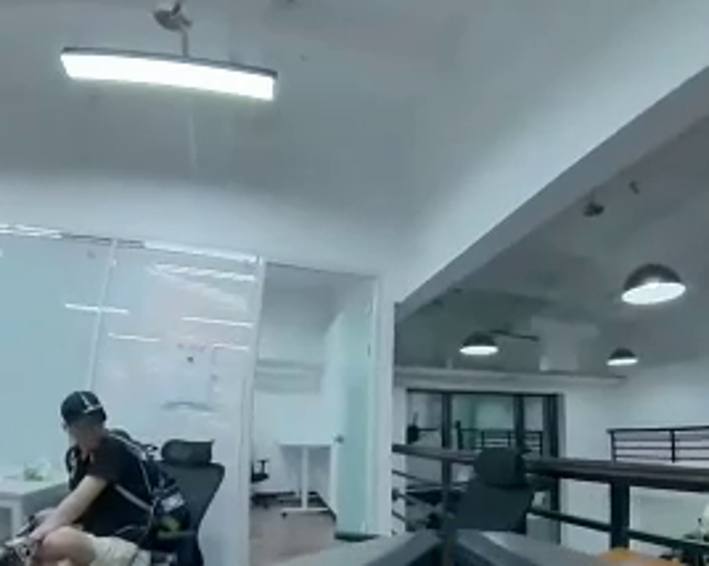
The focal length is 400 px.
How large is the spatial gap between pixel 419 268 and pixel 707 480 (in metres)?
2.50

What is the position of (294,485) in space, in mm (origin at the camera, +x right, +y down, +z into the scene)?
(-985, 2976, 5578)

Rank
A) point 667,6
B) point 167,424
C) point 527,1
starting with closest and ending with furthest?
point 667,6 → point 527,1 → point 167,424

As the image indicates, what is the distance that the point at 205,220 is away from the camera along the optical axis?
3395 millimetres

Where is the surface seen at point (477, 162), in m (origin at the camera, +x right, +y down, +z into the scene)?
(0.750, -0.781, 2.437)

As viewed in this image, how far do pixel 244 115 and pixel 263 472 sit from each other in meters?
4.71

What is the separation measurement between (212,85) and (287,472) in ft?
16.89

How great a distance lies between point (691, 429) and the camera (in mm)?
5048

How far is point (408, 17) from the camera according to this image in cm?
269.7

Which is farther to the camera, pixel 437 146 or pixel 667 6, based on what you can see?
pixel 437 146

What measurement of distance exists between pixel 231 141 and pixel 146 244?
3.851ft

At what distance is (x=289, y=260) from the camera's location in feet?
11.28

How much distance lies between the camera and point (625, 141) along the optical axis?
51.56 inches

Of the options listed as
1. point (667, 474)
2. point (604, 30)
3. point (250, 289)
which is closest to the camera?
point (667, 474)

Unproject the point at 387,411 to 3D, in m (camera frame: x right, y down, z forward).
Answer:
(0.245, 1.031, 3.107)

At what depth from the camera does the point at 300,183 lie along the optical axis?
369.2cm

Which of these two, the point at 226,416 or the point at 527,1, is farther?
the point at 226,416

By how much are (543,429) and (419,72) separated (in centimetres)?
708.8

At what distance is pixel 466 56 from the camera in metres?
2.82

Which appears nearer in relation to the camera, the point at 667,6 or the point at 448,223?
the point at 667,6

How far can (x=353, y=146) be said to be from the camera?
3.92 m

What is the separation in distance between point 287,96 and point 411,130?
1154mm

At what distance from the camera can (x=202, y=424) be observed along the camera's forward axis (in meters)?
2.87
